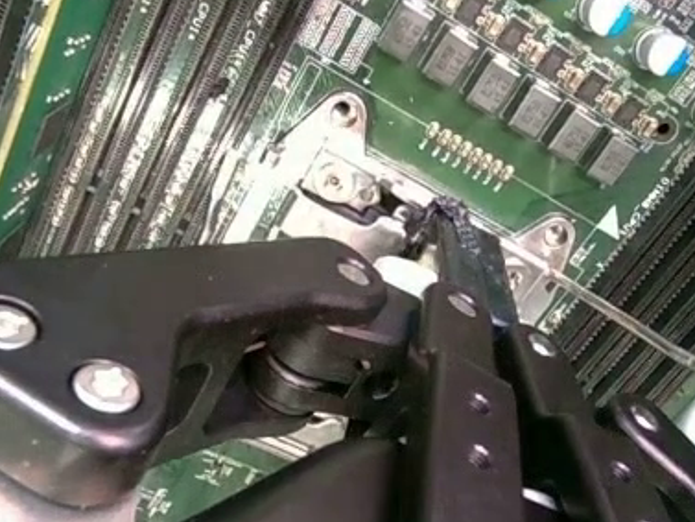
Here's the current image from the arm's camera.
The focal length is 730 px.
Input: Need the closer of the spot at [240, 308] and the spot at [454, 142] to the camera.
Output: The spot at [240, 308].
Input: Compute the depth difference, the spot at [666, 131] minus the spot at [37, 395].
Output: 90 mm.
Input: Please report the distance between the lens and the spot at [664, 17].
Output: 147 mm.
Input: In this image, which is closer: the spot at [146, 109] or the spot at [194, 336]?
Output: The spot at [194, 336].
